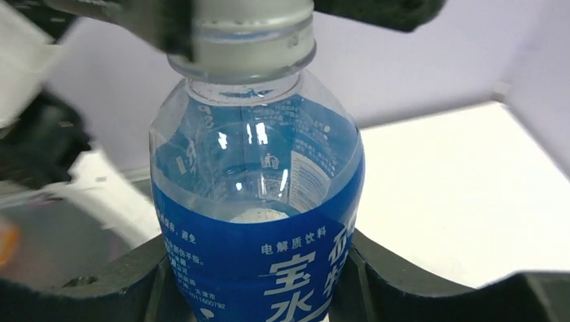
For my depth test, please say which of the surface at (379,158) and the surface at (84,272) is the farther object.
The surface at (379,158).

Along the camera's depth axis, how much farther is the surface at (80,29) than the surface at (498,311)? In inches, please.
The surface at (80,29) sits 19.9 in further back.

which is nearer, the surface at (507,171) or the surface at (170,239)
It looks like the surface at (170,239) is nearer.

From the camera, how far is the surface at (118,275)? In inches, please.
Roughly 3.0 in.

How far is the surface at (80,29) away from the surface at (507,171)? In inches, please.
Around 33.2 in, point to point.

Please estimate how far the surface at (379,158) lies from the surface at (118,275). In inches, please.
The distance is about 29.8 in.

